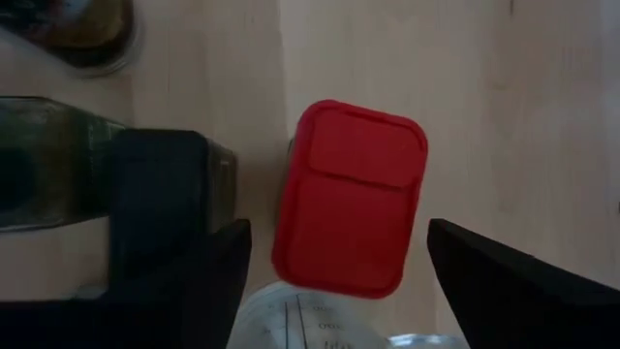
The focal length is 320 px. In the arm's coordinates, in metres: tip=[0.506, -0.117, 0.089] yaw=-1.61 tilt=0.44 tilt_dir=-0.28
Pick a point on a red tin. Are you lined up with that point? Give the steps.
Red tin: at (350, 198)
Spot straight below the gripper: (341, 232)
Gap right in the picture ~ 0.003 m
Gap up in the picture ~ 0.011 m
Picture right, in the arm's axes = (cos(yaw), sin(yaw)) = (cos(-1.61), sin(-1.61)) = (-0.039, -0.999)
Picture up, in the arm's axes = (-sin(yaw), cos(yaw)) = (0.999, -0.039)
Move = gap right * picture right + gap up * picture up = 0.003 * (-0.039, -0.999) + 0.011 * (0.999, -0.039) = (0.011, -0.003) m
Goal = tip + move = (0.506, -0.117) + (0.011, -0.003) = (0.517, -0.120) m
Length of the move = sqrt(0.011**2 + (-0.003)**2) = 0.011 m
Lined up (within 0.02 m)? 0.011 < 0.02, so yes
